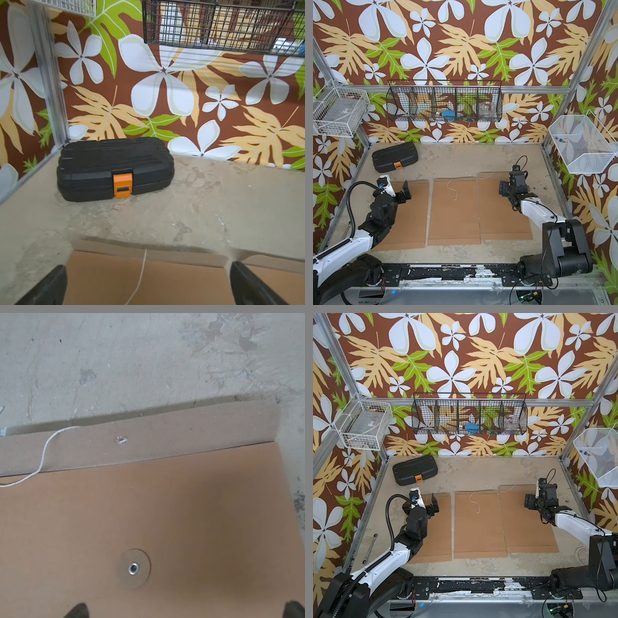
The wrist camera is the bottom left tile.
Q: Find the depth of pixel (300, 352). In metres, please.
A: Maybe 0.22m.
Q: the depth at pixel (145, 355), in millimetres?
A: Pixel (145, 355) sits about 245mm away.
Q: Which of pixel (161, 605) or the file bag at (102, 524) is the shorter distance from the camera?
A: Pixel (161, 605) is nearer.
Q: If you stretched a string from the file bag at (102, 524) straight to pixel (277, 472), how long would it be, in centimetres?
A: Roughly 14cm.
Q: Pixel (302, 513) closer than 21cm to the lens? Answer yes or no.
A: Yes
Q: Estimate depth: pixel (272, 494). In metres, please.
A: It's 0.18m away.
